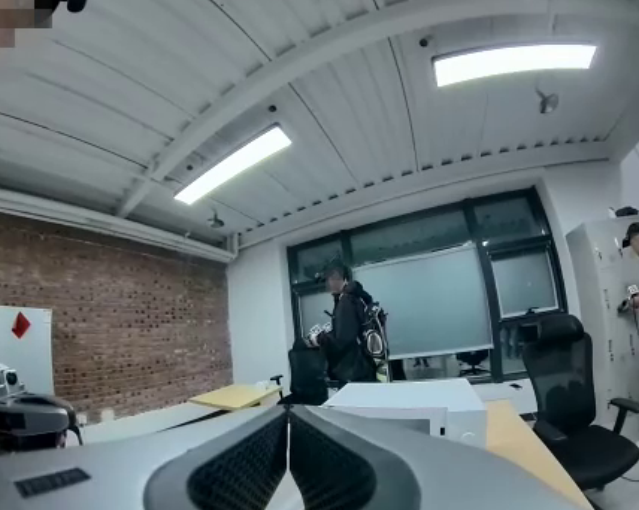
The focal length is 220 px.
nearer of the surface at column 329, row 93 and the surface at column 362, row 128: surface at column 329, row 93
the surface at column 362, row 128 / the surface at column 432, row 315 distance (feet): 7.5
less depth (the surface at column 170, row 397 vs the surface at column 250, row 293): surface at column 170, row 397
